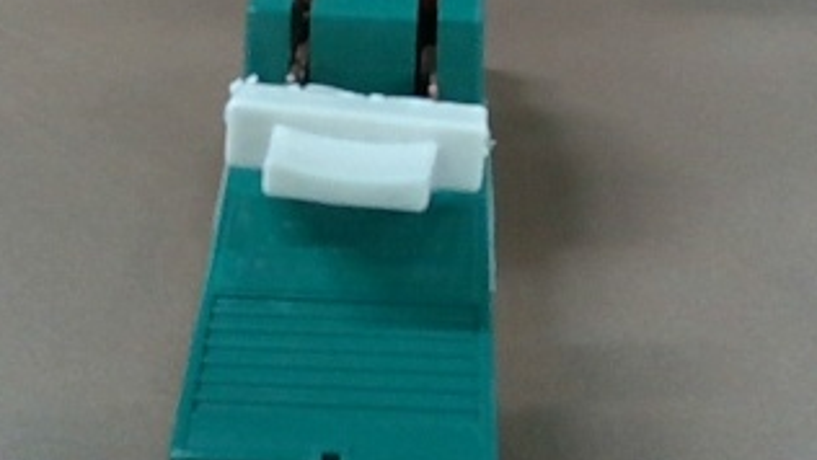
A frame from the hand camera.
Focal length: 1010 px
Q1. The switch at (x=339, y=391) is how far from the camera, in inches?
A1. 5.4 inches.

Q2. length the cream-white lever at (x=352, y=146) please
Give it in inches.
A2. 1.5 inches.

